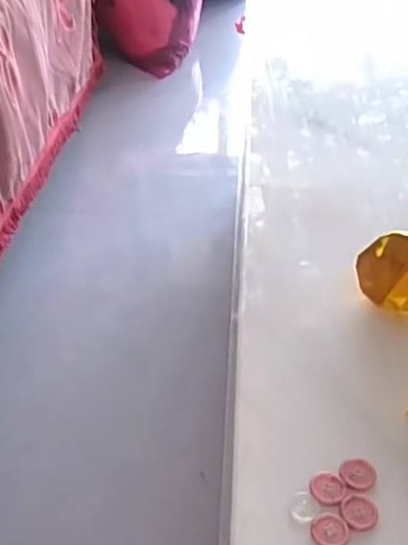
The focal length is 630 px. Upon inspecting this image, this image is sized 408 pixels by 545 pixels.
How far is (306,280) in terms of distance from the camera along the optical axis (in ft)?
1.94

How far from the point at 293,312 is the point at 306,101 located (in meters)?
0.38

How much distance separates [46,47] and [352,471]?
1158 mm

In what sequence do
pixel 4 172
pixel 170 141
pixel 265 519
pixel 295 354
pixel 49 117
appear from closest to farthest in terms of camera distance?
pixel 265 519 < pixel 295 354 < pixel 4 172 < pixel 49 117 < pixel 170 141

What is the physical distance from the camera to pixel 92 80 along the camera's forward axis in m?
1.69

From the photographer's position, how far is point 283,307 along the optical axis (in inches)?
22.20

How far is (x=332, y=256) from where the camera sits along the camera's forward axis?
2.035 feet

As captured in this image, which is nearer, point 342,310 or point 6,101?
point 342,310

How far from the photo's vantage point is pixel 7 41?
3.683 ft

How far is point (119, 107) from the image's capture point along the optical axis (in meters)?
1.75

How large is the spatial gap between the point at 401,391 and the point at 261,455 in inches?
5.24

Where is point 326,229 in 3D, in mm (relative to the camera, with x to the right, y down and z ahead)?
(123, -41, 657)

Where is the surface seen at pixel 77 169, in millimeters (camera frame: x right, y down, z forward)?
(-330, -263, 1648)

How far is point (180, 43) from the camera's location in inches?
72.40

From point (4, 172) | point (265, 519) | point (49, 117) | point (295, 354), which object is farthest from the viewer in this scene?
point (49, 117)

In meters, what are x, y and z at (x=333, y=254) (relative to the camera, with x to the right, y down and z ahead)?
(0.124, -0.016, 0.624)

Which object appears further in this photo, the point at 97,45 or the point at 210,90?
the point at 210,90

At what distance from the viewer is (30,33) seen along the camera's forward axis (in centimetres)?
122.7

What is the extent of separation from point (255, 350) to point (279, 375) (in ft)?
0.10

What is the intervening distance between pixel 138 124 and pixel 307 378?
1.41m

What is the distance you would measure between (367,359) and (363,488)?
116 millimetres

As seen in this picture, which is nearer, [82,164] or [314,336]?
[314,336]

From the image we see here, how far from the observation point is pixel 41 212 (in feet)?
5.11
